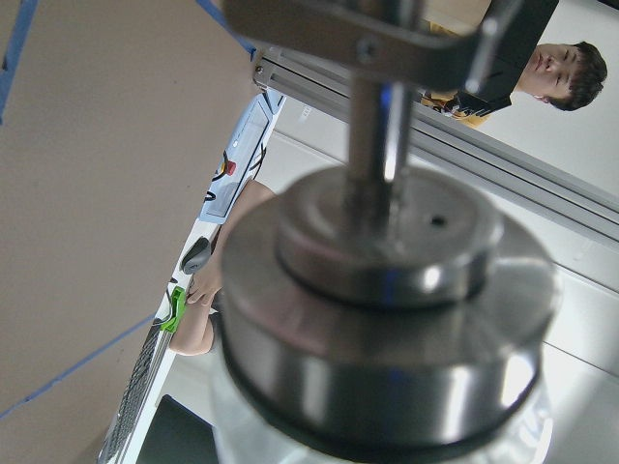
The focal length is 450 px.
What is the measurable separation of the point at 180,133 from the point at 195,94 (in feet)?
0.145

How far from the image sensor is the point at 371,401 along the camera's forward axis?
0.118 metres

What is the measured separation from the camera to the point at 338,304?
0.128 m

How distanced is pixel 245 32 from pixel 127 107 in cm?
28.1

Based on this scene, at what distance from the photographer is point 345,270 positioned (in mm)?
125

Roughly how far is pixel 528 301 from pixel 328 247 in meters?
0.064

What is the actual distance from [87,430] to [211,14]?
0.572 meters

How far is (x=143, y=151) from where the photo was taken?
415 millimetres

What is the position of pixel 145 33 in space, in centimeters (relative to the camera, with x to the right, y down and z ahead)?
(-12.4, -14.8, 33.5)

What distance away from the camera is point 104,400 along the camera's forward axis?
2.105 feet

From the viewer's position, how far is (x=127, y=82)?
34.1 centimetres

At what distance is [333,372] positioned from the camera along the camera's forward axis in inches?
4.59

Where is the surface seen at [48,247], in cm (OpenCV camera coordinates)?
(-20.1, 1.3, 34.4)

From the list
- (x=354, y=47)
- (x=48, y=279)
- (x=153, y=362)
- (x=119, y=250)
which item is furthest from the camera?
(x=153, y=362)

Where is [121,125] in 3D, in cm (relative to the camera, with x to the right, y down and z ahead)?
(-15.3, -8.5, 36.1)

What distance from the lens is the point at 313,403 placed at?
123 mm

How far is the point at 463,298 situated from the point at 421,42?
0.236 feet

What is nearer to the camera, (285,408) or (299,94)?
(285,408)

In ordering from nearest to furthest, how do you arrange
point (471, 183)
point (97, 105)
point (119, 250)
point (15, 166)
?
point (15, 166) → point (97, 105) → point (119, 250) → point (471, 183)

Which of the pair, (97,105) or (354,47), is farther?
(97,105)

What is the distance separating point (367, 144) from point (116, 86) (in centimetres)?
27.1

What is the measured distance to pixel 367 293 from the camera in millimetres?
125

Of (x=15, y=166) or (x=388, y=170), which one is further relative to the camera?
(x=15, y=166)
